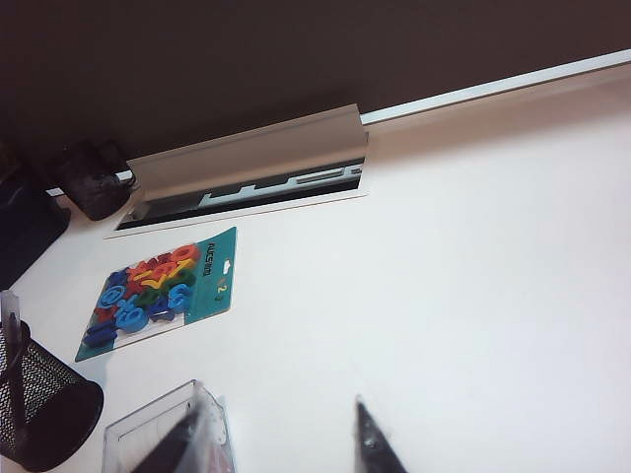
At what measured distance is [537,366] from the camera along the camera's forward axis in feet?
0.944

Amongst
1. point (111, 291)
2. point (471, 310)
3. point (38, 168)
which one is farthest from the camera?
point (38, 168)

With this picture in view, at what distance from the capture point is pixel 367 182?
0.504 metres

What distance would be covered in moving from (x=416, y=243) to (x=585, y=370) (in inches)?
6.63

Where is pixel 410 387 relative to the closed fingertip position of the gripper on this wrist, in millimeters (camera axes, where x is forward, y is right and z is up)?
(213, 70, -68)

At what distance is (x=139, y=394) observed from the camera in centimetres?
39.7

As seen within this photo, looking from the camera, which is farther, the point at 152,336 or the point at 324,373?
the point at 152,336

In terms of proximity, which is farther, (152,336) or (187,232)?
(187,232)

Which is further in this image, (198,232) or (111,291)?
(198,232)

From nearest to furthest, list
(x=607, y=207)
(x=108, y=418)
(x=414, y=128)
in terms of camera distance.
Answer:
1. (x=607, y=207)
2. (x=108, y=418)
3. (x=414, y=128)

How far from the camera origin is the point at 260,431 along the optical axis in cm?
32.7

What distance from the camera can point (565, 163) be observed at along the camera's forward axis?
411 millimetres

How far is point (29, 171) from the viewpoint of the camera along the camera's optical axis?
2.494 feet

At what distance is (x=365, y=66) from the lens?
1.759ft

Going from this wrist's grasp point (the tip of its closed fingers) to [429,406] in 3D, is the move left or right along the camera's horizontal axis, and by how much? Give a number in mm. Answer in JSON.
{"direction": "right", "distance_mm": 80}

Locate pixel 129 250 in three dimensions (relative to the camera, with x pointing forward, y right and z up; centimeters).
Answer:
(59.1, -25.2, -2.1)

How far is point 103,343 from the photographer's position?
0.467 meters

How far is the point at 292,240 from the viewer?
47.7 centimetres

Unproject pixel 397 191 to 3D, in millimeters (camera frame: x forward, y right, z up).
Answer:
(473, 81, 46)

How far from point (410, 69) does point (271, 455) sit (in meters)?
0.434

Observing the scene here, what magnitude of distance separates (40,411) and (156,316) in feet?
0.423

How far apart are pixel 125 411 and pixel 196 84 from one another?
1.334ft

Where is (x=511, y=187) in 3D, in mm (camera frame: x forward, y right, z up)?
(415, 175, 44)

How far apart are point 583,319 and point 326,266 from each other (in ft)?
0.703

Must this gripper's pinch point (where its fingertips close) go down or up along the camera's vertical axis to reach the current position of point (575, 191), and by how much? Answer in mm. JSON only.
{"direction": "up", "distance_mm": 74}

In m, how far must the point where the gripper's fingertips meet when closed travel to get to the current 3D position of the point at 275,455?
0.243

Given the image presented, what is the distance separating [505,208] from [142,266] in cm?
39.9
